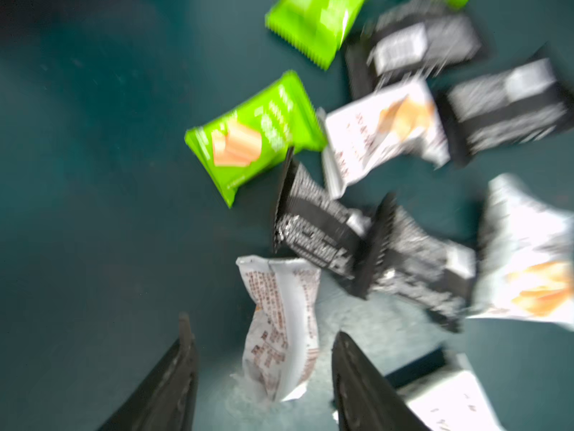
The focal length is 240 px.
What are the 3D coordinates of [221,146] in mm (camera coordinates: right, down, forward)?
(-42, -41, 149)

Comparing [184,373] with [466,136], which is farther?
[466,136]

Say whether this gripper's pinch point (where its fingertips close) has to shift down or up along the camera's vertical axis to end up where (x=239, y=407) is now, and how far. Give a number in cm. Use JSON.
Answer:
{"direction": "down", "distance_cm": 6.4}

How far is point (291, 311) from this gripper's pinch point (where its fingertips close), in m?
0.03

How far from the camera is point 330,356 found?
155 mm

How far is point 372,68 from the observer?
159mm

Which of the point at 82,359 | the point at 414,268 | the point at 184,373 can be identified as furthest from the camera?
the point at 82,359

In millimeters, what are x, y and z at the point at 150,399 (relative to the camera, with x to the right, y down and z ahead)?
(-36, 45, 61)

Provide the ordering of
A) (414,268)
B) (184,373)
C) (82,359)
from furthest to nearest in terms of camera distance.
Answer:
(82,359)
(414,268)
(184,373)

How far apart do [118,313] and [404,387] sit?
0.614ft

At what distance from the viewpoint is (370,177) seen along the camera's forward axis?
169mm

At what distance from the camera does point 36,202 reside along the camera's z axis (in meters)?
0.15

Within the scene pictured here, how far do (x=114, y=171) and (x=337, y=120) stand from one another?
15.4cm

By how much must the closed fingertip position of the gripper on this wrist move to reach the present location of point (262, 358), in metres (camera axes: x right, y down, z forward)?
(-0.006, 0.028, 0.043)

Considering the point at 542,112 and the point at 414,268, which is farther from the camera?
the point at 542,112

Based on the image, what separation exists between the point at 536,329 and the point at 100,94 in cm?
32.6

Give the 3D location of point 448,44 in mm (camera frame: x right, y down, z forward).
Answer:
(100, -100, 157)

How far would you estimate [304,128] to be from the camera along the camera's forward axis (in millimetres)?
154

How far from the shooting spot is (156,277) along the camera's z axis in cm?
15.6

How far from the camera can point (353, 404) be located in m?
0.08

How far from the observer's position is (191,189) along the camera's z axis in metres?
0.16

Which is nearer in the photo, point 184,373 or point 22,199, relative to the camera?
point 184,373

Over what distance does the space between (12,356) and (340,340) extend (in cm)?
21.8

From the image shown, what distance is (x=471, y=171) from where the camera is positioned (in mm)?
172

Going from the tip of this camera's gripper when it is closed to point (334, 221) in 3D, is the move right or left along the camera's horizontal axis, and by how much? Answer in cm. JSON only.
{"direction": "right", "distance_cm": 3.3}

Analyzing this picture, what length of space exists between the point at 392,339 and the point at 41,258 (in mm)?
239

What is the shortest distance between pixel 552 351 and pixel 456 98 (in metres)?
0.16
